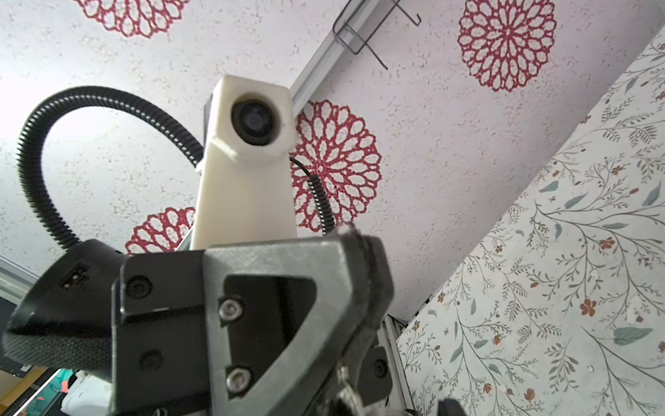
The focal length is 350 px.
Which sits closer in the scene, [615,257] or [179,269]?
[179,269]

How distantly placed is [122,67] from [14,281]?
36.1 centimetres

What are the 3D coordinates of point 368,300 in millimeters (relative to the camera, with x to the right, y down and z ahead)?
(9, 20, 81)

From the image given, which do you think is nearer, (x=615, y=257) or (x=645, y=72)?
(x=615, y=257)

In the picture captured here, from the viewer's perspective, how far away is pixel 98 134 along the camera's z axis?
0.58 metres

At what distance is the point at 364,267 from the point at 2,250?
0.75 meters

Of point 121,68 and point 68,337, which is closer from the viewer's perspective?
point 68,337

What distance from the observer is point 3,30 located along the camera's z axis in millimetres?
542

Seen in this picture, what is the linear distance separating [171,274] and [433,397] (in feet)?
1.38

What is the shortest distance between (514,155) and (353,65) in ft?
1.06

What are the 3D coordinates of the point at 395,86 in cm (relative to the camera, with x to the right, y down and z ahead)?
(10.7, -18.6, 56.7)

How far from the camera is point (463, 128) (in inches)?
23.00

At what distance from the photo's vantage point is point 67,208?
0.61 meters

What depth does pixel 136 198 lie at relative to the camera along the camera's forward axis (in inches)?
24.05

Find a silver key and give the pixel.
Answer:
(345, 390)

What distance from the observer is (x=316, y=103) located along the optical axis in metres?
0.57

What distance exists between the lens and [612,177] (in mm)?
389

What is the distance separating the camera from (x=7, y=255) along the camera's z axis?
2.066 feet
